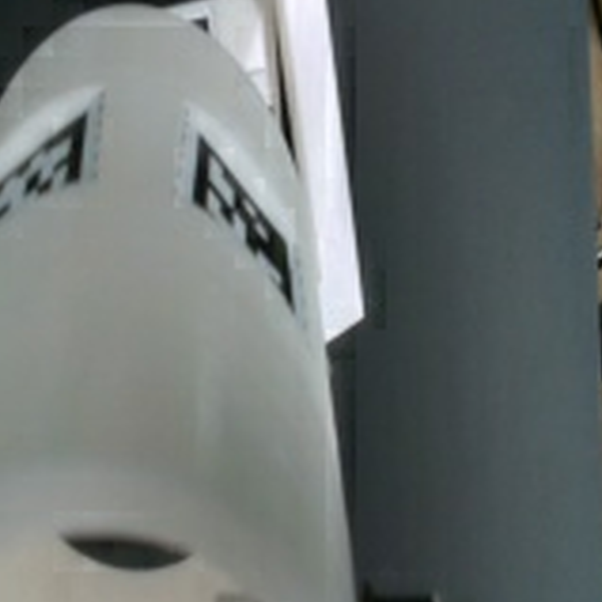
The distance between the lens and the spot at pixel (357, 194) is 0.341 m.
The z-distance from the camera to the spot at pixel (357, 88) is 0.330 m.
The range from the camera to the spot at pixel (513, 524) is 0.409 m.
